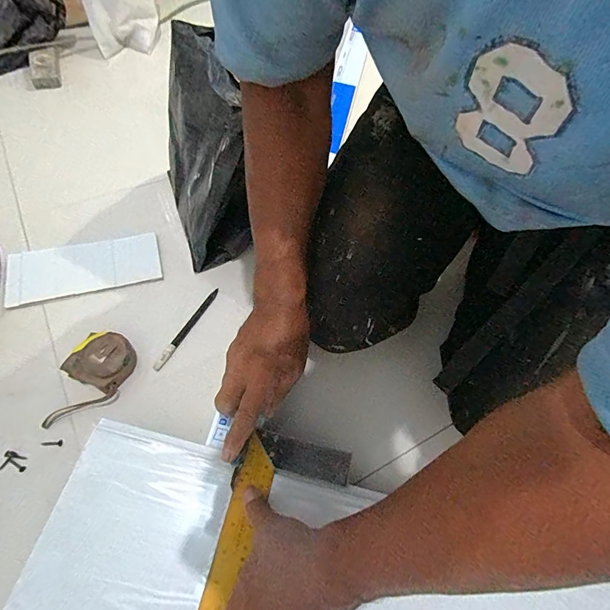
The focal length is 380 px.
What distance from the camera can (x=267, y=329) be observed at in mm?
401

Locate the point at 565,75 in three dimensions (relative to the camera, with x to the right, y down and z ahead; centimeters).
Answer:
(12.3, -10.8, 17.9)

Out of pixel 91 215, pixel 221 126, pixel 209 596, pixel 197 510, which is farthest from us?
pixel 91 215

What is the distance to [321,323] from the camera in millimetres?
459

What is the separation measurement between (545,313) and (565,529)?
0.28 meters

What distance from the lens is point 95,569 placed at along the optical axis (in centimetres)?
37.0

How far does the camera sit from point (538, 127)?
21.0 cm

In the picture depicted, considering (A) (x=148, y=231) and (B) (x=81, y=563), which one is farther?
(A) (x=148, y=231)

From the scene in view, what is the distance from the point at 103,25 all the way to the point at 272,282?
849 millimetres

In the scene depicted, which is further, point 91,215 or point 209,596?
point 91,215

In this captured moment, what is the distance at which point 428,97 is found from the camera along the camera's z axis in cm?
25.7

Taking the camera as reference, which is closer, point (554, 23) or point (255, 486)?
point (554, 23)

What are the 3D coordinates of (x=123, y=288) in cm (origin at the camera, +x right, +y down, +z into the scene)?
(-27.6, -2.5, 57.9)

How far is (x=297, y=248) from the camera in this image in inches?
16.06

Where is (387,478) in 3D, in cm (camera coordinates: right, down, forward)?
(10.4, 22.0, 48.0)

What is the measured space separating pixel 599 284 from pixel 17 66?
1118 millimetres

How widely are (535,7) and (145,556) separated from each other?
511 mm

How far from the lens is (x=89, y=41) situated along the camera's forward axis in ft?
2.96

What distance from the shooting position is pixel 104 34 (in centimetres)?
85.0

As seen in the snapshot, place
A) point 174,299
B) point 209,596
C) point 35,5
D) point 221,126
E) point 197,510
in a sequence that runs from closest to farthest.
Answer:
point 209,596 < point 197,510 < point 221,126 < point 174,299 < point 35,5

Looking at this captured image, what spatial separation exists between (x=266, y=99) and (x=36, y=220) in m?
0.48

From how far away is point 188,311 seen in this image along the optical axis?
56.7cm

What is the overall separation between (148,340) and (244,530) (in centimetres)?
28.6
